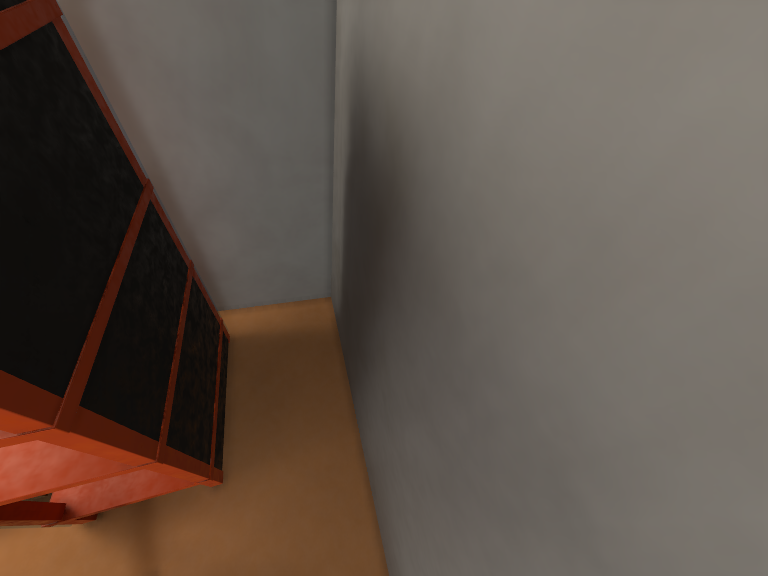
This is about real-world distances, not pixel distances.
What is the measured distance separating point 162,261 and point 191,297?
0.852 feet

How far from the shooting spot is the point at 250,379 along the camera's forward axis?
5.180 ft

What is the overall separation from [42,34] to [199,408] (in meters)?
1.132

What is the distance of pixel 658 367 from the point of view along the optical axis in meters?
0.185

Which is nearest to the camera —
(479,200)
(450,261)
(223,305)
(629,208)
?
(629,208)

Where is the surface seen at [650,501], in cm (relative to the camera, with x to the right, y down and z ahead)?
(18.8, 15.0, 19.9)

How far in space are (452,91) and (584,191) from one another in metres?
0.238

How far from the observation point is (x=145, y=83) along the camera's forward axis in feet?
2.921

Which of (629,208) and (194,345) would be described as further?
(194,345)

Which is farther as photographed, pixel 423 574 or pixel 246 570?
pixel 246 570

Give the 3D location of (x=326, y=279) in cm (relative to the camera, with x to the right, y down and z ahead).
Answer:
(-37.9, -5.6, 185.9)

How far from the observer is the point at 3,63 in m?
0.477

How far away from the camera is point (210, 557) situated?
44.42 inches

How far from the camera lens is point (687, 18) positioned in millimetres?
153

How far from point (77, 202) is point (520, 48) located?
85.7 centimetres

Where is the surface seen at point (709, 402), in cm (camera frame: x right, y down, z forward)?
(18.8, 6.6, 16.3)

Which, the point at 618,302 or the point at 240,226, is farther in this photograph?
the point at 240,226

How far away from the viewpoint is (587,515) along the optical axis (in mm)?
248

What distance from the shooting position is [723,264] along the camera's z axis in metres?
0.151

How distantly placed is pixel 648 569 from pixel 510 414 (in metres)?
0.144

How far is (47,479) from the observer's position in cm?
71.8

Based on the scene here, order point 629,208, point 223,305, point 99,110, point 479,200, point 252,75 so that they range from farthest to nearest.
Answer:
1. point 223,305
2. point 252,75
3. point 99,110
4. point 479,200
5. point 629,208

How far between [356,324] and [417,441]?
61.8 cm
